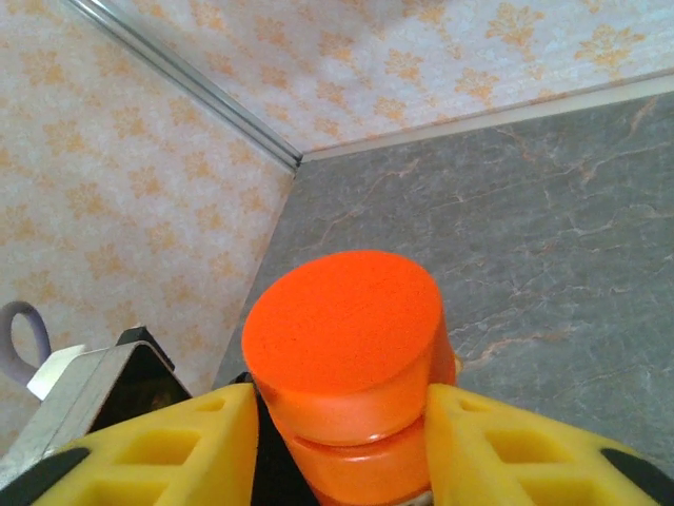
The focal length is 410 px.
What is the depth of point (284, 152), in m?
0.830
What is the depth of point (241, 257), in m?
0.799
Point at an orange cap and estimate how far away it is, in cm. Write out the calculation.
Location: (348, 343)
Edge pixels: (260, 391), (441, 304)
Apparent size = sqrt((441 - 260)^2 + (391 - 304)^2) = 201 px
Actual size: about 4.4 cm
Distance = focal length * actual size / apparent size = 410 * 4.4 / 201 = 9.0 cm
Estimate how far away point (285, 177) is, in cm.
86.4
